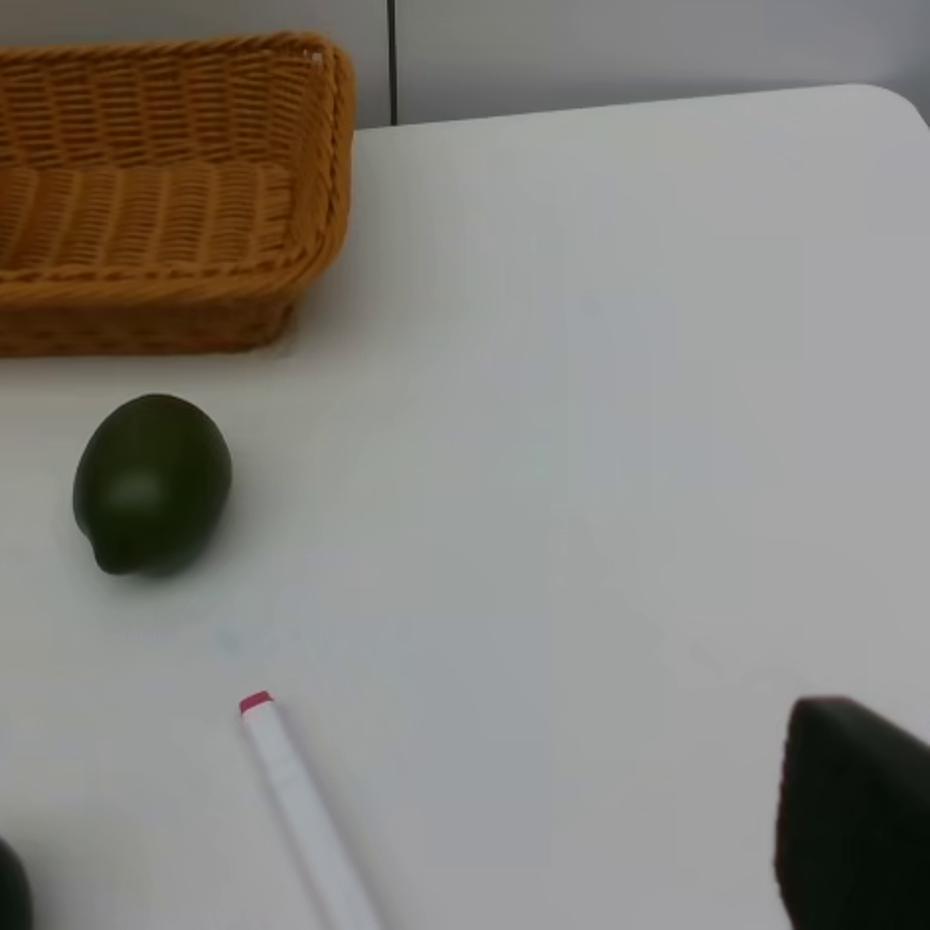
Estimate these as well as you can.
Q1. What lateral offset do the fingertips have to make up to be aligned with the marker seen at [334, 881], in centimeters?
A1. 1.3 centimeters to the right

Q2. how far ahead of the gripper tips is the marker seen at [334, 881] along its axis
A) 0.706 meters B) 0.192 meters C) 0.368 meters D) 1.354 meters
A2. B) 0.192 meters

